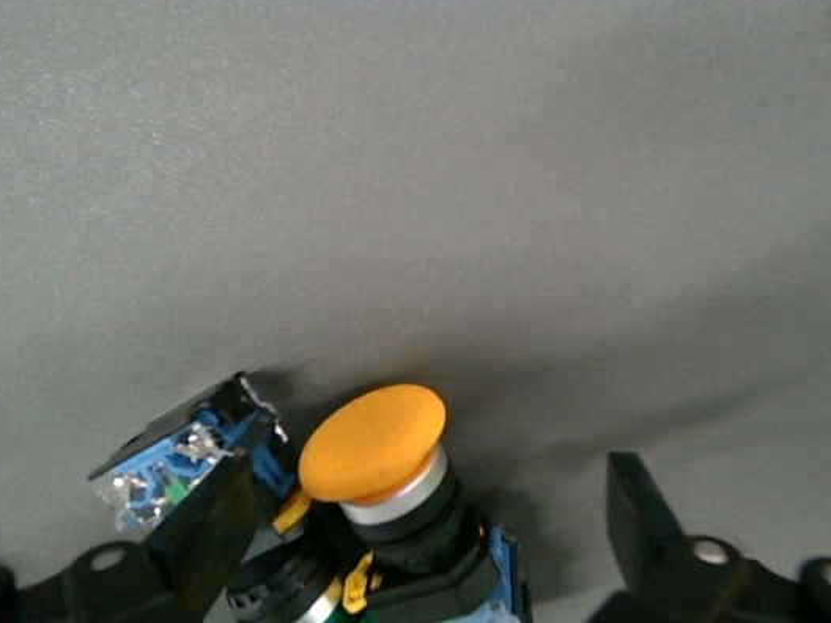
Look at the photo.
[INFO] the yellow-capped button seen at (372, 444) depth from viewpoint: 15 cm
